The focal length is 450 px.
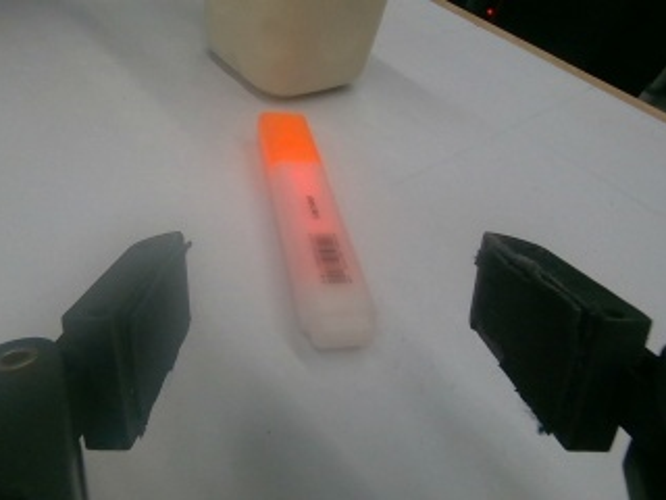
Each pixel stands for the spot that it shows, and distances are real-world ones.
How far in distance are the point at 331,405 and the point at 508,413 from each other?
2.34 inches

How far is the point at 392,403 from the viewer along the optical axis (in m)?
0.14

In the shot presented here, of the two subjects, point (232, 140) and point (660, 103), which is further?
point (660, 103)

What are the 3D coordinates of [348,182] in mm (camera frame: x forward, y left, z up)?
(216, -7, 32)

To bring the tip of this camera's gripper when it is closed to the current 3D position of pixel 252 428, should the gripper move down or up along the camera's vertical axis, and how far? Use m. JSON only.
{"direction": "down", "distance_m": 0.043}

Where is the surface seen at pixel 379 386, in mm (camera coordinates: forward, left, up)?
(145, -15, -43)

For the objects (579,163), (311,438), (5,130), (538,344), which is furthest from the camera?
(579,163)

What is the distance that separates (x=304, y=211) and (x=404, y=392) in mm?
72

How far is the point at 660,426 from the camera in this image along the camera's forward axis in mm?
65

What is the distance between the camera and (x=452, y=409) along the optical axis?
147 mm

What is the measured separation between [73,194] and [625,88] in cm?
170.6

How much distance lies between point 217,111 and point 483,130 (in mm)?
165

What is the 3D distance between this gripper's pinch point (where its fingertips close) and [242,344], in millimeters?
47

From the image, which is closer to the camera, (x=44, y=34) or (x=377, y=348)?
(x=377, y=348)

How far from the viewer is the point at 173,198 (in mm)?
177

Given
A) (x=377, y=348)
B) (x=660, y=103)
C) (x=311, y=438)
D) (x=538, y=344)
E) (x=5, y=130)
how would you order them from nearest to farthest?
1. (x=538, y=344)
2. (x=311, y=438)
3. (x=377, y=348)
4. (x=5, y=130)
5. (x=660, y=103)

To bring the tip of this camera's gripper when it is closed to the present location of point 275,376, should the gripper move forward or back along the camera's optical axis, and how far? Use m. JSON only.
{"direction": "forward", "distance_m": 0.025}

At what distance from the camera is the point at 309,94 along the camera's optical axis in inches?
10.42

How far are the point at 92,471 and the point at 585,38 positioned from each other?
1.77 m

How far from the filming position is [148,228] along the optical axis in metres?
0.16

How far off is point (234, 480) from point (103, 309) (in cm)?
7.1

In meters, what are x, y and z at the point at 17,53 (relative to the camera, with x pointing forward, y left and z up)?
(0.220, 0.164, 0.102)

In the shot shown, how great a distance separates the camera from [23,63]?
215 millimetres

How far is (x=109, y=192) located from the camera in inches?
6.70

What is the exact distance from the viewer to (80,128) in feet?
0.63

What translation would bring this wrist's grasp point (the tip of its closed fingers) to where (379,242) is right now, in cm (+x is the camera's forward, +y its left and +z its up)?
(8.0, -2.0, 1.0)

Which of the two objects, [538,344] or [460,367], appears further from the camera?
[460,367]
